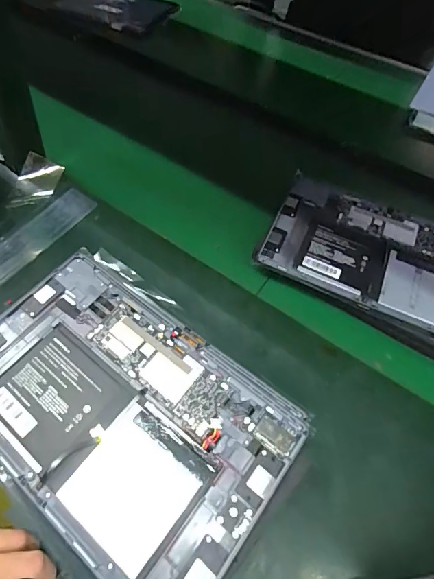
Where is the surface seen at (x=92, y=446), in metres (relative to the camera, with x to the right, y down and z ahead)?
(-0.093, 0.115, 0.286)

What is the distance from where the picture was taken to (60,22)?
81.0 cm

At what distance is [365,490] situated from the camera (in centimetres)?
38.9

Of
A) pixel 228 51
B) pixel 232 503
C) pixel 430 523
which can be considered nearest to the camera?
pixel 232 503

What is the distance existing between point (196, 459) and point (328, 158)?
54.0 cm

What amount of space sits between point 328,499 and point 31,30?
1007 millimetres

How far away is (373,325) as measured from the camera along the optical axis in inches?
18.63

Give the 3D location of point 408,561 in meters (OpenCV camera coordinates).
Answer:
(0.153, 0.222, 0.361)

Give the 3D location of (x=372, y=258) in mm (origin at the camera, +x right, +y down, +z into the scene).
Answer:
(183, -40, 505)

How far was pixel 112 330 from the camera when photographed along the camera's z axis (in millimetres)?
335

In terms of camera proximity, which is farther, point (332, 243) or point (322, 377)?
point (332, 243)

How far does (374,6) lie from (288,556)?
121.9 centimetres

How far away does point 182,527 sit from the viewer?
271 mm

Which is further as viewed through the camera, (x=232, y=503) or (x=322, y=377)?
(x=322, y=377)

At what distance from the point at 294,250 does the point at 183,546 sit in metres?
0.336

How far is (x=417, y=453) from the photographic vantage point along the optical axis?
0.410 metres

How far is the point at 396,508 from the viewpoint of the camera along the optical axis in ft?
1.260

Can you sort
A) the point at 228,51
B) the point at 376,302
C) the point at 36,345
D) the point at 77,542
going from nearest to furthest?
1. the point at 77,542
2. the point at 36,345
3. the point at 376,302
4. the point at 228,51

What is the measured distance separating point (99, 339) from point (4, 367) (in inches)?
3.15

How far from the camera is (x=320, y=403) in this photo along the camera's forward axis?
1.372 ft

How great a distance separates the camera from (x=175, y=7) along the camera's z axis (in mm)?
891

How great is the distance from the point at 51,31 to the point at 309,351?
0.870 metres

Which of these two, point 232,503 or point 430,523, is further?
point 430,523
